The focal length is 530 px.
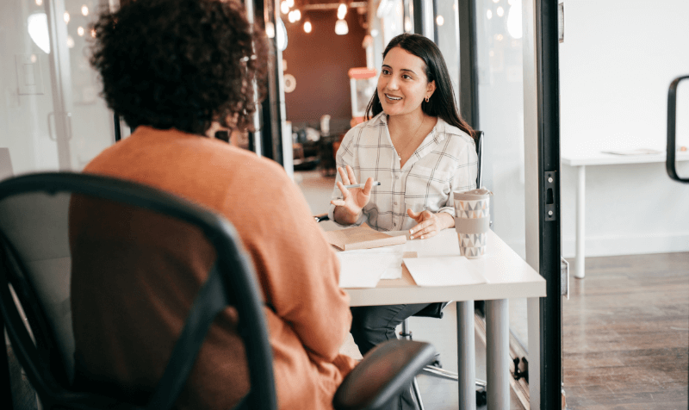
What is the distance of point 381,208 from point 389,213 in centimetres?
4

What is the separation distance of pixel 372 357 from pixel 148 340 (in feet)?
1.32

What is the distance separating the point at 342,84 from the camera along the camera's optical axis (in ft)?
46.0

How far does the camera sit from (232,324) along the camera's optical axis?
0.71m

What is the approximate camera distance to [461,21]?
123 inches

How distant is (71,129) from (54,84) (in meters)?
0.16

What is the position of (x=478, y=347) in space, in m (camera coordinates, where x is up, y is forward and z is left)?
(-0.73, 2.71, -0.68)

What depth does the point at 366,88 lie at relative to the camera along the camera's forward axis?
40.1 ft

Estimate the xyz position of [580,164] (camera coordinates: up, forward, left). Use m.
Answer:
(0.28, 3.62, -1.61)

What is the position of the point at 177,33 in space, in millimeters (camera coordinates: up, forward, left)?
(262, 809, 254)

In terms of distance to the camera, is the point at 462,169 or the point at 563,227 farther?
the point at 563,227

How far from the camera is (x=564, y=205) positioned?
4047 mm

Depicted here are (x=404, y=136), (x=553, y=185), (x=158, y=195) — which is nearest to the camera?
(x=158, y=195)

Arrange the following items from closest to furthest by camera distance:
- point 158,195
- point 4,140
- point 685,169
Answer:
point 158,195 → point 4,140 → point 685,169

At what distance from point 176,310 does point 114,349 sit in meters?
0.13

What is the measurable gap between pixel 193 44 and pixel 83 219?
1.04ft

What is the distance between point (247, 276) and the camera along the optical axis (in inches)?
23.2

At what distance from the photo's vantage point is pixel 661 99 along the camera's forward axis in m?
3.90

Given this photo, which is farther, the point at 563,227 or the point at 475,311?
the point at 563,227

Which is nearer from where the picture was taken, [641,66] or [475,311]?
[475,311]

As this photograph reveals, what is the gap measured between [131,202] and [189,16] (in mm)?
405

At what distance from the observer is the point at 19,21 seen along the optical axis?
1.52 metres

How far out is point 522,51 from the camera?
6.31 feet
